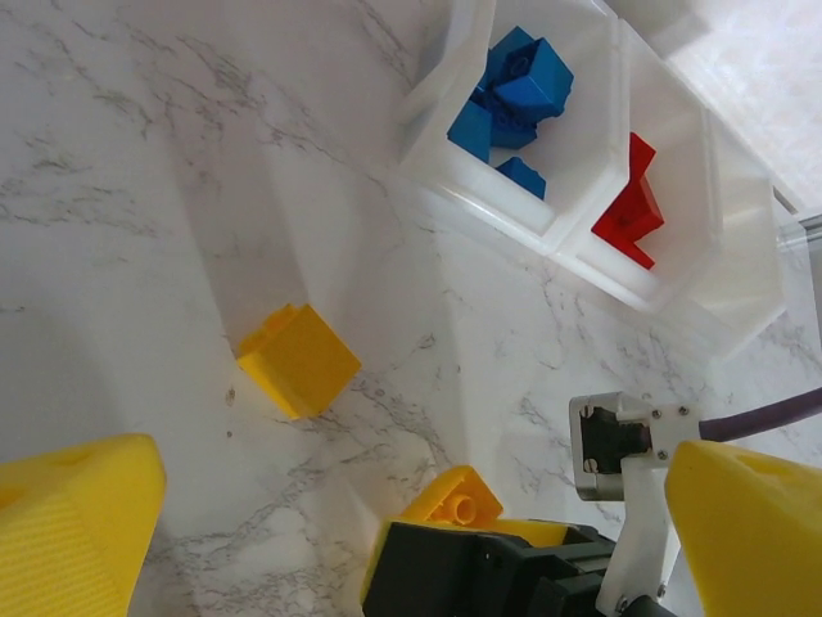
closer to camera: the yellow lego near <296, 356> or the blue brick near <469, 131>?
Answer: yellow lego
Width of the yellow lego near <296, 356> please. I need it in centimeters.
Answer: 4.5
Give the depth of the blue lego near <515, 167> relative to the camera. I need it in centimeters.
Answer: 32.4
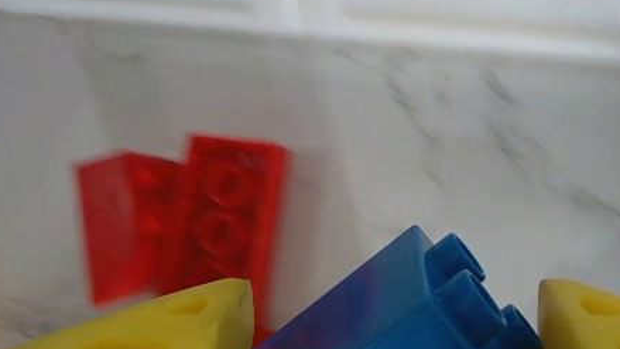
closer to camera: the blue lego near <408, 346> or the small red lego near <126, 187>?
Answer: blue lego
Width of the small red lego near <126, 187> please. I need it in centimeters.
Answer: 2.7
